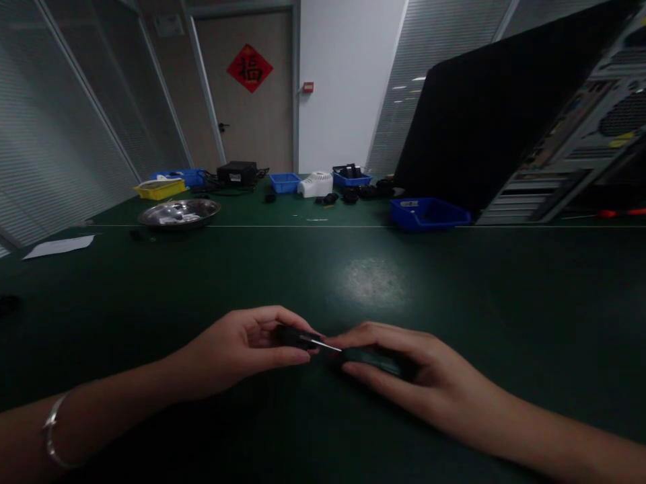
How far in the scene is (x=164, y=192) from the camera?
2.106 feet

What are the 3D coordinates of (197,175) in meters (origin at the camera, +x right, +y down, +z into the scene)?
(-0.524, -0.373, 0.777)

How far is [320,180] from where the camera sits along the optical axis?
686 millimetres

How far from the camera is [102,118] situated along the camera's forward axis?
4.355 feet

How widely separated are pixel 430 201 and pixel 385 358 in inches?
19.58

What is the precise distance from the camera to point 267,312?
0.685ft

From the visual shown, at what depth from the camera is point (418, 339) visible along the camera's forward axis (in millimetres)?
189

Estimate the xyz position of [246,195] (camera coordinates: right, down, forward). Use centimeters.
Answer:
(-27.6, -22.8, 70.9)

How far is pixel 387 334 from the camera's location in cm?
19.2

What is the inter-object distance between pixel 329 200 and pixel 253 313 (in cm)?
52.8

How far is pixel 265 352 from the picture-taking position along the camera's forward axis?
18.1 cm

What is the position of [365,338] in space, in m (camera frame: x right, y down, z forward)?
(0.034, 0.109, 0.196)

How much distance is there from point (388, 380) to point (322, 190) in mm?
632

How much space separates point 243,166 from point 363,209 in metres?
0.52

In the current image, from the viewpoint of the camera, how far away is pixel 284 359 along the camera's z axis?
0.602 feet

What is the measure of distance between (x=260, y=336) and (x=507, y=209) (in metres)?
0.62

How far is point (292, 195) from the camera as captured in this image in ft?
2.35
